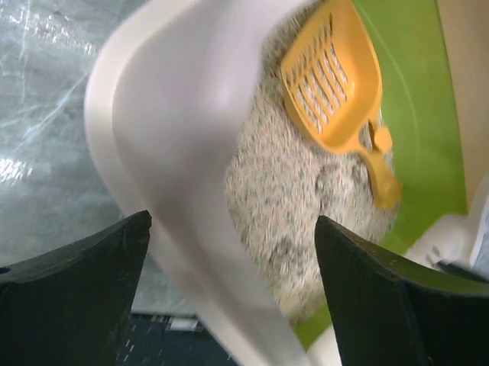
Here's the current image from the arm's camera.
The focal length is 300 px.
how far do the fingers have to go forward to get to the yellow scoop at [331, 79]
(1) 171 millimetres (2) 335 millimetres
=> 1
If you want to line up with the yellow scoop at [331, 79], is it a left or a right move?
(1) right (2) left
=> 1
